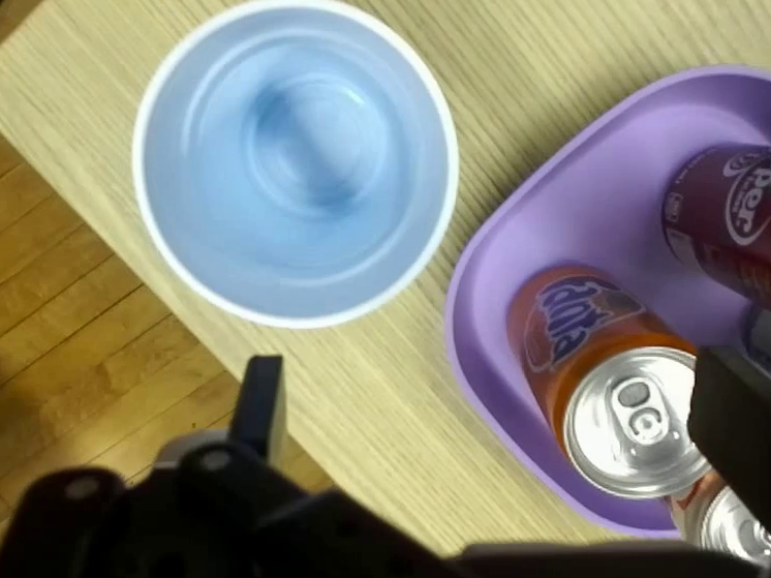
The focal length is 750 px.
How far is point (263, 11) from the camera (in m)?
0.205
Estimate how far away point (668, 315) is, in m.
0.343
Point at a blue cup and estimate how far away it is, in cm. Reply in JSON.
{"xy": [300, 158], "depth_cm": 32.8}
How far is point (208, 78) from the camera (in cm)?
23.4
